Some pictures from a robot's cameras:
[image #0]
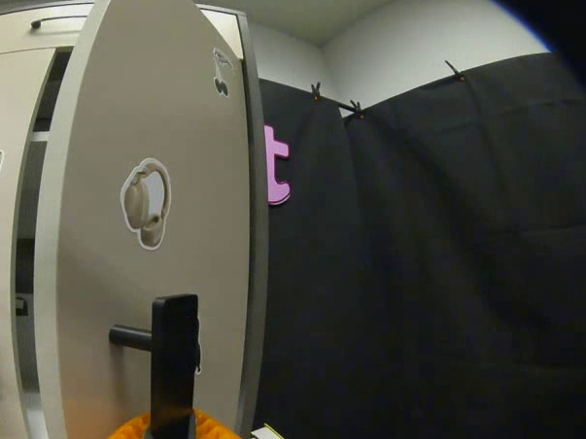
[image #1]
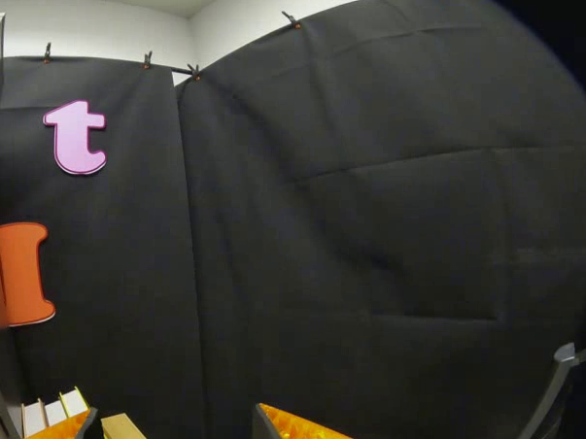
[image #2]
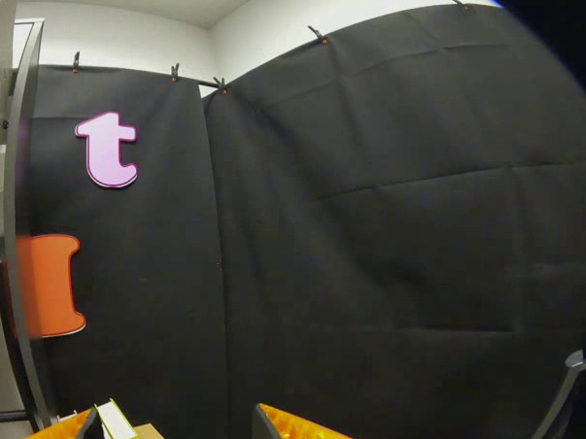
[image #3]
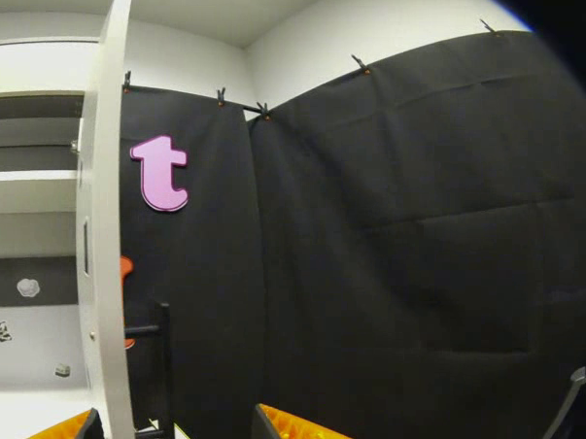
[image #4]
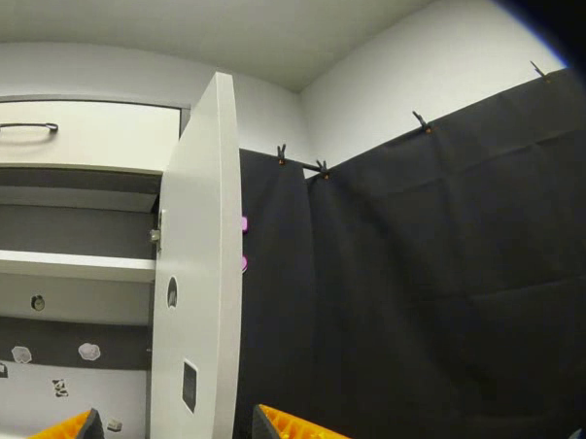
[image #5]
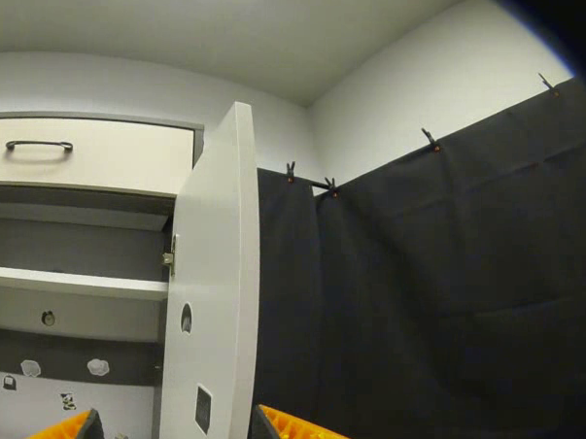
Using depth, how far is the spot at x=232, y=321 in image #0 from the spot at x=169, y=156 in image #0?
186mm

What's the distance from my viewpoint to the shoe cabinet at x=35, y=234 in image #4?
525mm

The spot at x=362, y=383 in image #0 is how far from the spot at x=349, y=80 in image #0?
2282mm

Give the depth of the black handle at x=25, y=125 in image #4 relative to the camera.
360mm

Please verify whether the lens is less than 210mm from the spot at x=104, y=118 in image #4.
no

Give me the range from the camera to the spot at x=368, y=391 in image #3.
836mm

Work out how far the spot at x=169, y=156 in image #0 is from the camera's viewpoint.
197mm

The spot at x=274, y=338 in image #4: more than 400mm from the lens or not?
yes

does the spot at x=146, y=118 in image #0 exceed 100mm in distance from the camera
yes

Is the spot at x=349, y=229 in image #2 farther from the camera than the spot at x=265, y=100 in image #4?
no

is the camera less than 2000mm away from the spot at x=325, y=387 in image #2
yes

